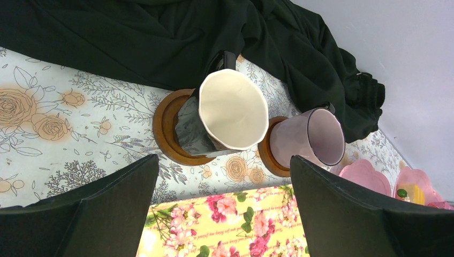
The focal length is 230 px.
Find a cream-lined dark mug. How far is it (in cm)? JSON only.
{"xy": [221, 127], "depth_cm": 31.2}
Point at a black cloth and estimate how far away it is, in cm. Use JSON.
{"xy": [129, 40], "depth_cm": 28.0}
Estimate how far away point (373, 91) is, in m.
0.52
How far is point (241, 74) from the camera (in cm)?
24.1
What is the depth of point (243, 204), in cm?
34.6
